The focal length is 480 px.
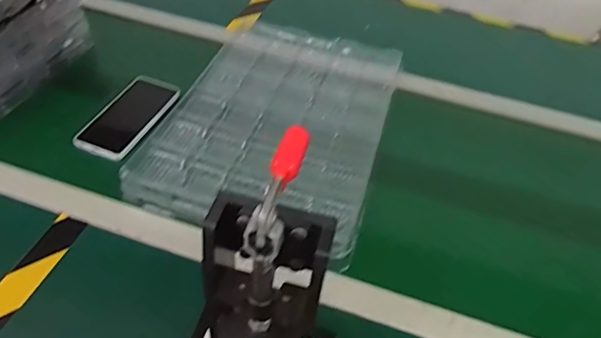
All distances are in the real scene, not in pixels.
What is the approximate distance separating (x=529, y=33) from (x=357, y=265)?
0.67m

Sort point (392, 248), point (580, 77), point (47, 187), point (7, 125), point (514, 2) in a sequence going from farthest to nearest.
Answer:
point (514, 2)
point (580, 77)
point (392, 248)
point (7, 125)
point (47, 187)

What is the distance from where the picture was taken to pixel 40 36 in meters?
0.73

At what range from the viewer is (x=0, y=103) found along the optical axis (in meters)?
0.69

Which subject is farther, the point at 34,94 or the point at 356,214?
the point at 34,94

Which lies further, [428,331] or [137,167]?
[137,167]

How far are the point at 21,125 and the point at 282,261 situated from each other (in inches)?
20.45

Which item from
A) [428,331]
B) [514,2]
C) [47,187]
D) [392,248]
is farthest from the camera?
[514,2]

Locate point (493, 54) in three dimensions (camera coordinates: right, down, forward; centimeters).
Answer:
(44.1, -26.3, 110.9)

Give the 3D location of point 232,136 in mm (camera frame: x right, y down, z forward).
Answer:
(-100, -48, 712)

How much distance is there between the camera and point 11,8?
0.69 metres

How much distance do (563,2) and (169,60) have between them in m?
1.57

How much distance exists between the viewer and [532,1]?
1.82 metres

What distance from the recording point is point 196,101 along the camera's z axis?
733mm

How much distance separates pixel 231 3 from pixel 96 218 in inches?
28.66

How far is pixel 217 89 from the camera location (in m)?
0.78

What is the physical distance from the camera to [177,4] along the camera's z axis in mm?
1120

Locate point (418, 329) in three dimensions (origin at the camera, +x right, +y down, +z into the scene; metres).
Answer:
(0.127, 0.173, 0.522)

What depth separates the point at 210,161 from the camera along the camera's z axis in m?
0.66

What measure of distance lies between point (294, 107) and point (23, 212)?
0.40m

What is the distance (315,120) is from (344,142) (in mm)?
66

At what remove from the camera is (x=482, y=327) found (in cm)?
53.2

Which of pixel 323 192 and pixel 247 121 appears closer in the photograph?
pixel 323 192
